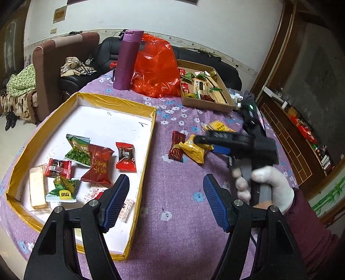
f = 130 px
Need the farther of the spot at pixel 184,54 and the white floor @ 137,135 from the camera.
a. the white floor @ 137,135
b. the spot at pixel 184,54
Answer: b
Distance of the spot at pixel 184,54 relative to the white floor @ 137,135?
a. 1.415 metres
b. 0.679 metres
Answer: a
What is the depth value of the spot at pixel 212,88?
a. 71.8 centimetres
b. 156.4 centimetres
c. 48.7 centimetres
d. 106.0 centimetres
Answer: c
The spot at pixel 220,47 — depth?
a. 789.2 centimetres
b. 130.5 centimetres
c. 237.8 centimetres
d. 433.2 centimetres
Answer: b
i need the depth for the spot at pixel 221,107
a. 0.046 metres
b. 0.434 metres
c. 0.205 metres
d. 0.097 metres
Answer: b
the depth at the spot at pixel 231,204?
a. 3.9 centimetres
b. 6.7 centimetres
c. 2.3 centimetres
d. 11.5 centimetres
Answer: b
